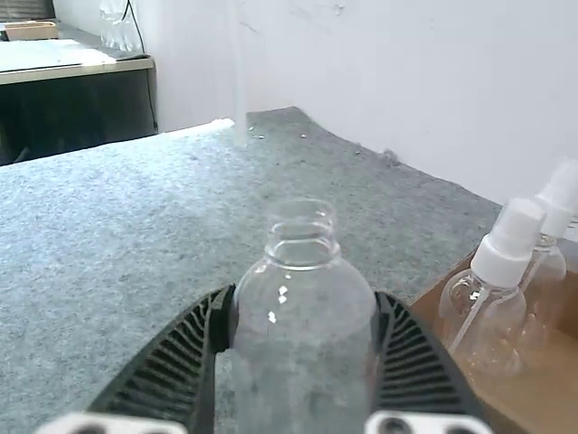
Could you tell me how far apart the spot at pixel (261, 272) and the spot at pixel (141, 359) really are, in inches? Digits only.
1.7

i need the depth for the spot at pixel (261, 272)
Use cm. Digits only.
12.2

